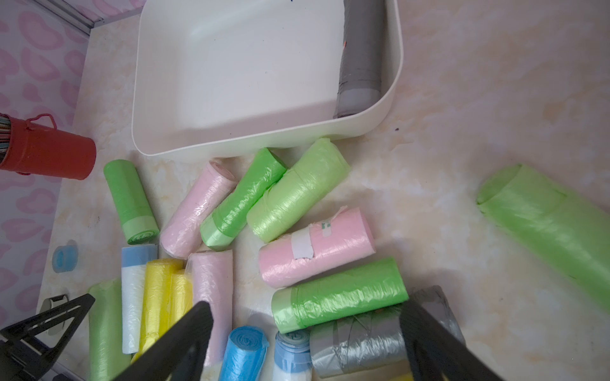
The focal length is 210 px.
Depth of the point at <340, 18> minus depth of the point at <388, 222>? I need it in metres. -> around 0.046 metres
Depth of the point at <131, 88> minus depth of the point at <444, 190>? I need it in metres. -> around 0.217 metres
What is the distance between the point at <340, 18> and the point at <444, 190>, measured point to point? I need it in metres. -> around 0.254 metres
